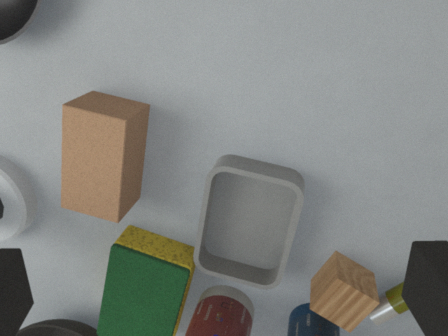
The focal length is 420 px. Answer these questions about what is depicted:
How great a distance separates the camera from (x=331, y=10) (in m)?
0.292

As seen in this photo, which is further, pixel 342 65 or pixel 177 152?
pixel 177 152

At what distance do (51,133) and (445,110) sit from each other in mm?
323

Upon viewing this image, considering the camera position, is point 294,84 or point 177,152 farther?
point 177,152

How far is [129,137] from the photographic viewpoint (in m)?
0.318

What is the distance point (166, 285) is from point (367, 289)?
6.62 inches

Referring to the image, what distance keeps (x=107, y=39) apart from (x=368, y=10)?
196 mm

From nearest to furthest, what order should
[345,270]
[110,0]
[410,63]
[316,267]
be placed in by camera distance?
[410,63]
[110,0]
[345,270]
[316,267]

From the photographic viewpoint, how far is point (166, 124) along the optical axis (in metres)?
0.352

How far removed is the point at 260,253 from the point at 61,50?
0.794 feet

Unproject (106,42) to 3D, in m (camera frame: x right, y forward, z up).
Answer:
(-0.093, 0.335, 0.100)

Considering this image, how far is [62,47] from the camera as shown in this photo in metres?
0.344

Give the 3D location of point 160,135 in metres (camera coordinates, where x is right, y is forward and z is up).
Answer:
(-0.054, 0.357, 0.027)

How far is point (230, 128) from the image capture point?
0.341 meters

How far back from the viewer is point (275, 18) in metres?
0.302

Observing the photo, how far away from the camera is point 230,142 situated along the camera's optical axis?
0.346 m

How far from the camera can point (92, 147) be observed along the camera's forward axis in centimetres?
31.9

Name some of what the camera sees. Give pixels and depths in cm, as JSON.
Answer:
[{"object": "sponge", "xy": [145, 285], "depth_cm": 37.4}, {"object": "box", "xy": [103, 154], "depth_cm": 32.0}, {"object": "block", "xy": [344, 292], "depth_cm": 33.4}, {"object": "tray", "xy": [247, 221], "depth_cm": 36.8}]
